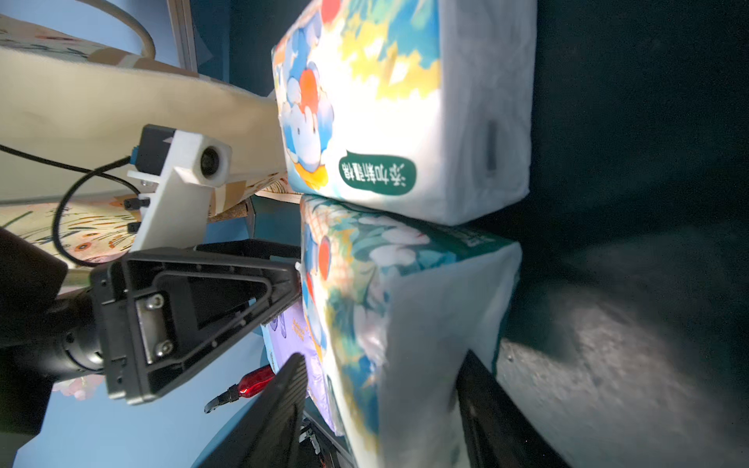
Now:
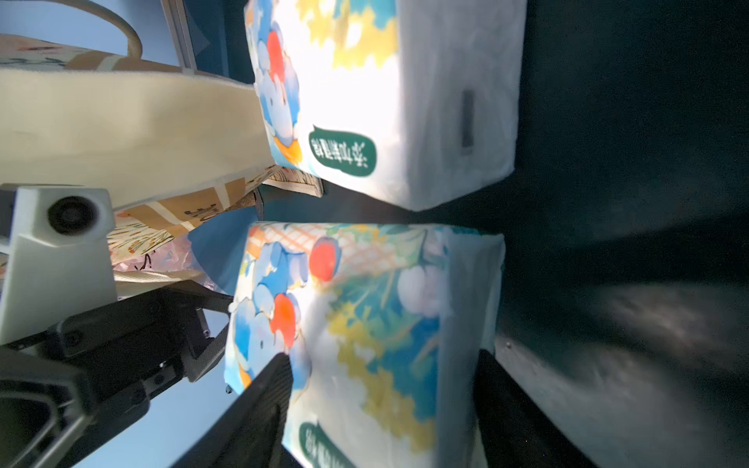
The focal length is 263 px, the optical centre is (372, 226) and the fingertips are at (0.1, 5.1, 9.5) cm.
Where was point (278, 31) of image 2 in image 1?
[314, 69]
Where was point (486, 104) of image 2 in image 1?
[506, 133]
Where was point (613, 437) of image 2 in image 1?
[608, 442]
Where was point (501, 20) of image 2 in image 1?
[517, 65]
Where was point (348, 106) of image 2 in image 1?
[385, 135]
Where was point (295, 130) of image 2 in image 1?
[323, 156]
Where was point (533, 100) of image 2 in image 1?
[543, 134]
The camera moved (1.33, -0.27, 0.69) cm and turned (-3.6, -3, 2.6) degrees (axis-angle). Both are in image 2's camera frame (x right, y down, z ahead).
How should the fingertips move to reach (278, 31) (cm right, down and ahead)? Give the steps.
Same point in image 1: (314, 69)
Lens distortion: small
With the camera's turn undone = (314, 69) rotated by (3.6, 3, -2.6) degrees = (319, 50)
Shift in x = 319 - 278 = 41 px
Pixels from centre = 319 - 372 = -53 px
Depth = (focal length * move right - pixels from centre * move ahead) / shift = (263 * 1.33 - (-53) * 0.69) / 41 = (349.79 - (-36.57)) / 41 = 386.36 / 41 = 9.4 cm
Right of the camera: about -3.4 cm
Down from the camera: about -6.5 cm
From the fingertips = (right, down, depth) - fingertips = (-3.4, -6.5, 9.4) - (0.1, 5.1, 9.5) = (-3.5, -11.6, -0.1) cm
Between the fingers? no
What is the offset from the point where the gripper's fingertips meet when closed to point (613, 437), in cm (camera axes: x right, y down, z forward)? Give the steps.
Same point in image 1: (608, 442)
Lens distortion: small
With the camera's turn undone = (608, 442) rotated by (3.6, 3, -2.6) degrees = (631, 414)
Shift in y = 414 - 437 = -23 px
Pixels from centre = 414 - 226 = 188 px
Depth = (focal length * move down - pixels from centre * move ahead) / shift = (263 * (-0.27) - 188 * 0.69) / (-23) = (-71.01 - 129.72) / (-23) = -200.73 / (-23) = 8.7 cm
Right of the camera: about 8.0 cm
Down from the camera: about 6.6 cm
From the fingertips = (right, down, depth) - fingertips = (8.0, 6.6, 8.7) - (0.1, 5.1, 9.5) = (7.9, 1.5, -0.8) cm
Between the fingers? no
